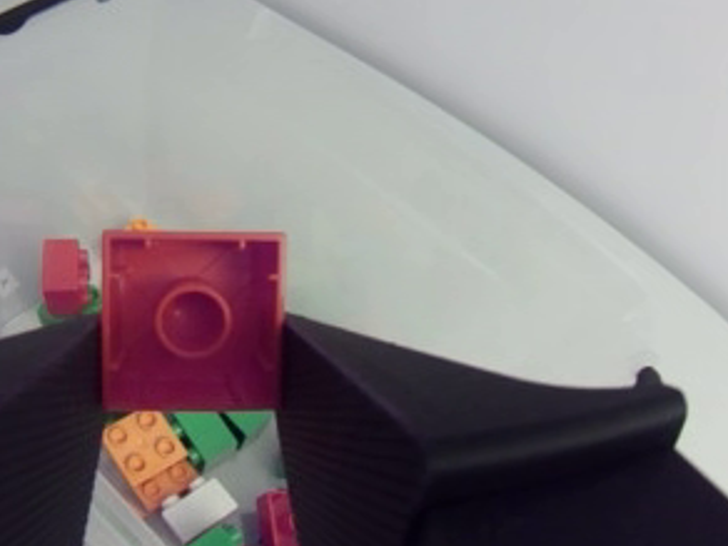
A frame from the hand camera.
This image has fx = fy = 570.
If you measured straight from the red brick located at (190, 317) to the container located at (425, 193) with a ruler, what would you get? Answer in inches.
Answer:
6.0
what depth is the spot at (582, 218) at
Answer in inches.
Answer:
19.2
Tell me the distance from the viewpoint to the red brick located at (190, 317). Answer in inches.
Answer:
3.8
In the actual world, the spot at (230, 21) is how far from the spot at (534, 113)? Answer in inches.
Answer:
13.1
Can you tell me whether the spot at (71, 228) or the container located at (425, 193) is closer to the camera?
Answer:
container located at (425, 193)
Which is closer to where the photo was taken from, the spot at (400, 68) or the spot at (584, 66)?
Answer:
spot at (584, 66)
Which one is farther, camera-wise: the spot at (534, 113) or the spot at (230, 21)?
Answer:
spot at (534, 113)
